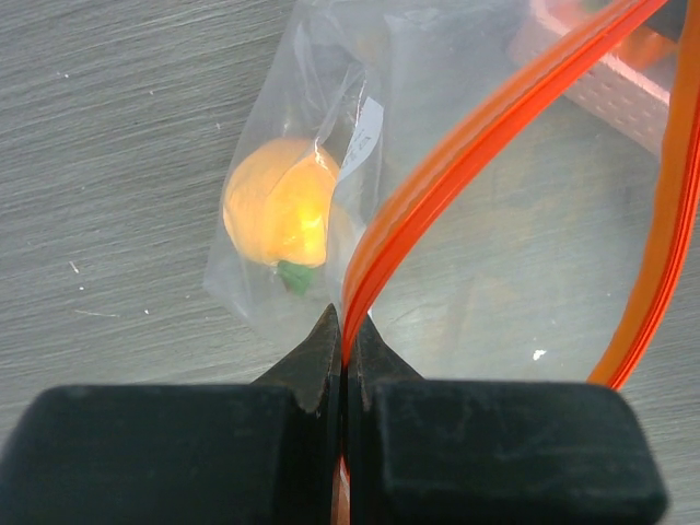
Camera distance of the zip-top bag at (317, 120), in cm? 31.3 cm
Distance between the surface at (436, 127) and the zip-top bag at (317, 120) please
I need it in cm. 8.7 cm
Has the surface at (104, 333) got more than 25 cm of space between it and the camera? yes
